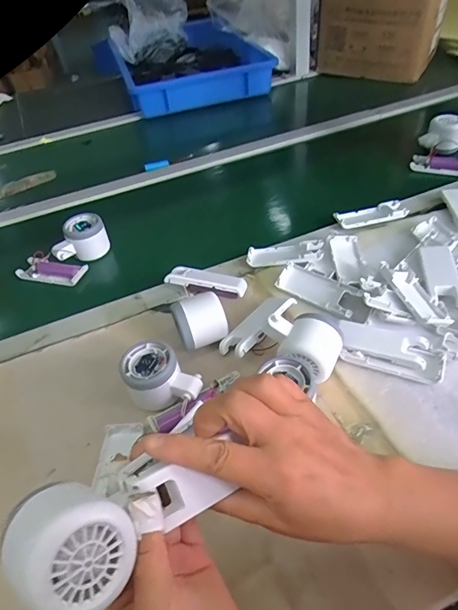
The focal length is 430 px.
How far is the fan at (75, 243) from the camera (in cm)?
64.9
